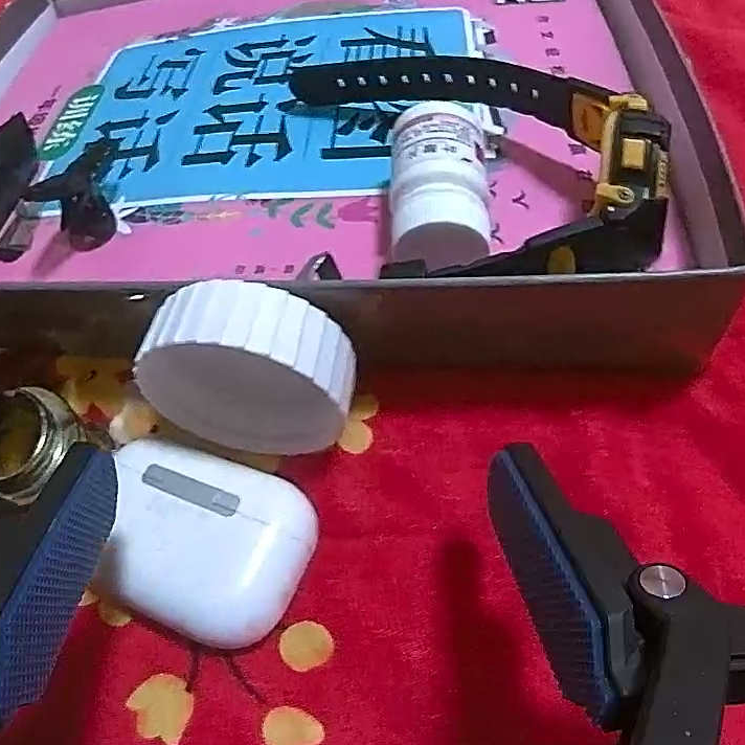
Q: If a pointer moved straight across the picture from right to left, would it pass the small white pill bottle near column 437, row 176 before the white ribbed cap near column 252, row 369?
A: Yes
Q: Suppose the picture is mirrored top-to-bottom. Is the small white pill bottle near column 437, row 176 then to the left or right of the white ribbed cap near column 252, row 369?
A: Right
